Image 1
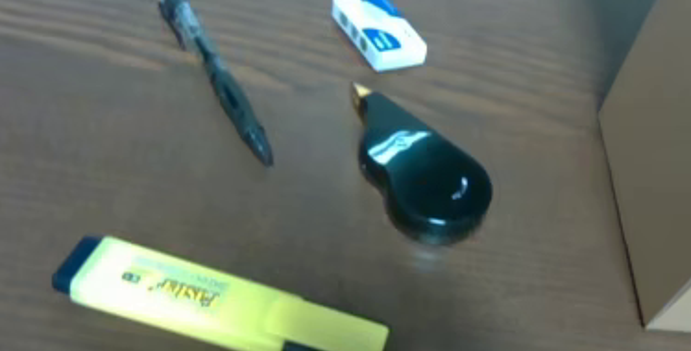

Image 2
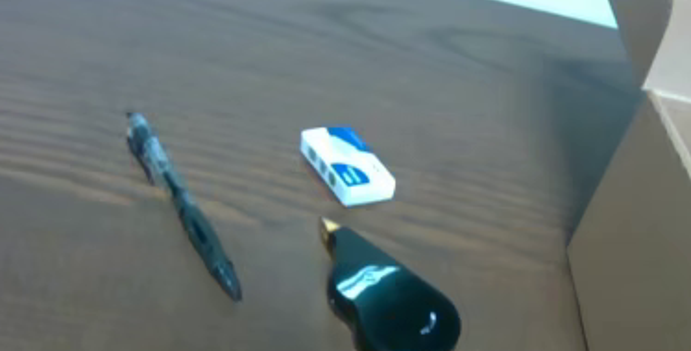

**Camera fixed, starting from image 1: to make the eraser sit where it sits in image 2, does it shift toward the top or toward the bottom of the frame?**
toward the bottom

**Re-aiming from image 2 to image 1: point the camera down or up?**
down

